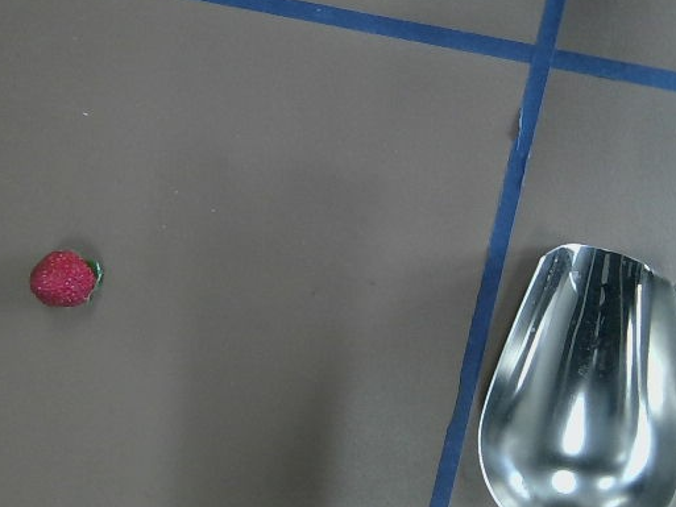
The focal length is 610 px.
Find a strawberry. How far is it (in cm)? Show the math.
Location: (63, 279)
Edges: (53, 304), (77, 253)
Span in the image = √((77 - 53)² + (304 - 253)²) = 56 px
Actual span ≈ 3.0 cm
Distance = focal length × actual span / span in the image = 610 × 3.0 / 56 = 32.7 cm
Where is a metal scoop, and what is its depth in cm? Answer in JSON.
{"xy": [581, 431], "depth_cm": 30.7}
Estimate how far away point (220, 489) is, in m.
0.344
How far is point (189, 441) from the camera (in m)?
0.344
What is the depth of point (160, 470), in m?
0.346
